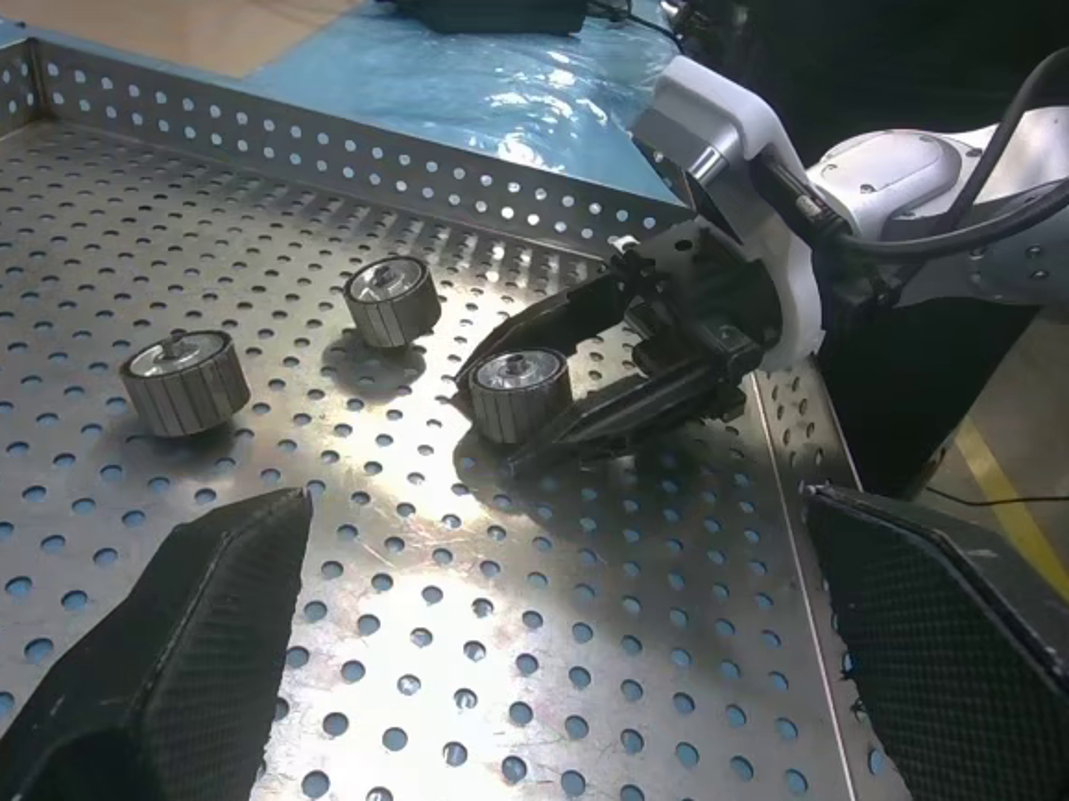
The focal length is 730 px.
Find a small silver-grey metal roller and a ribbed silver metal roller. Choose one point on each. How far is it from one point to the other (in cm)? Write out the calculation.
Small silver-grey metal roller: at (521, 388), depth: about 25.5 cm
Ribbed silver metal roller: at (185, 382), depth: about 22.6 cm
Offset in the image plane: about 10.7 cm
Depth offset = 25.5 - 22.6 = 2.9 cm
Distance = sqrt(offset in the image plane^2 + depth offset^2) = sqrt(10.7^2 + 2.9^2) = 11.1 cm
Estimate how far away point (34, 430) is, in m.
0.235
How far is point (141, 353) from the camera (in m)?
0.240
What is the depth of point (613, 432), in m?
0.248
